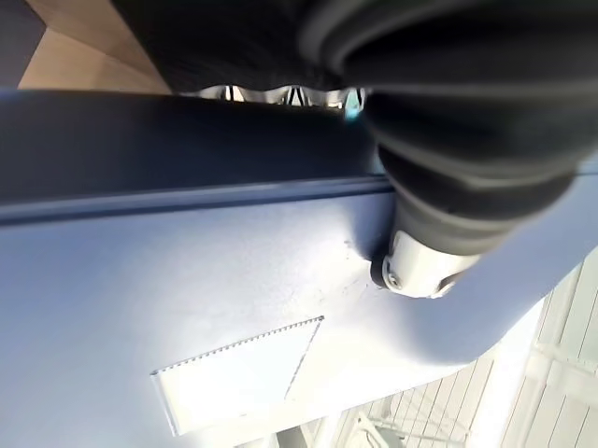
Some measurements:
Is the gap between the camera and the spot at (52, 337) smaller than 20 cm? Reply YES or NO. Answer: YES
In terms of depth, which comes first from the camera: the spot at (489, 267) or the spot at (131, 329)? Answer: spot at (131, 329)
Could you estimate how far the blue cover at pixel (188, 309) is from the camera? Measure in centimetres. Answer: 8.1
